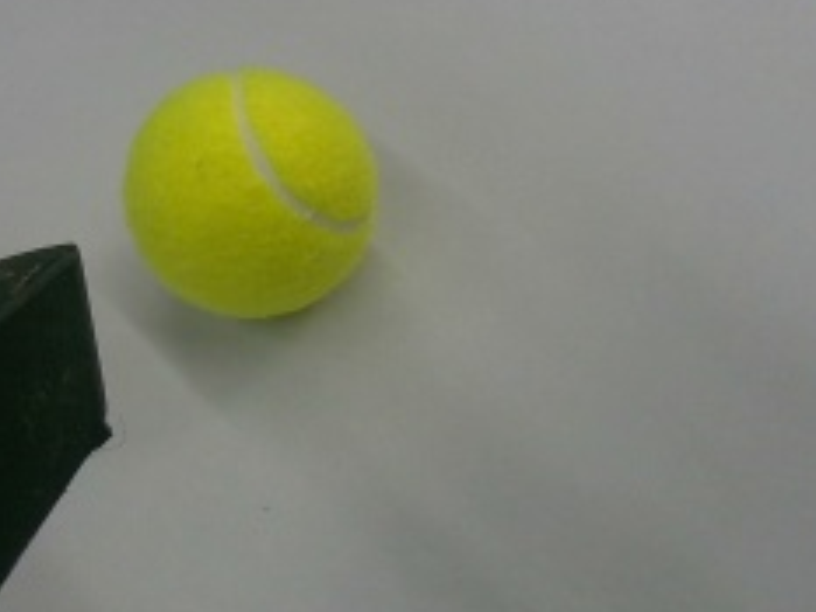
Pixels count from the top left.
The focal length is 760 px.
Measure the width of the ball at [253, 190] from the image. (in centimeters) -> 6.3
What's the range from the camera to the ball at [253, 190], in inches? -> 7.0
